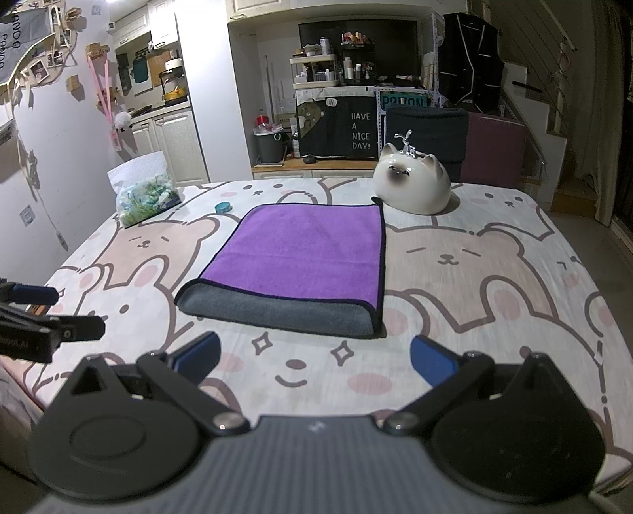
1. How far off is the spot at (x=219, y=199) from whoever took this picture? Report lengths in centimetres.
69.6 centimetres.
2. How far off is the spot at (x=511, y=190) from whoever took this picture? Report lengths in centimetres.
62.2 centimetres.
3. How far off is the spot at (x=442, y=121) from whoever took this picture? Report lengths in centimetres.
106.3 centimetres.
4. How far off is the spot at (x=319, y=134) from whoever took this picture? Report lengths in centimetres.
208.5 centimetres.
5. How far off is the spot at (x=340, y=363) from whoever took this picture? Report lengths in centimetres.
32.7 centimetres.
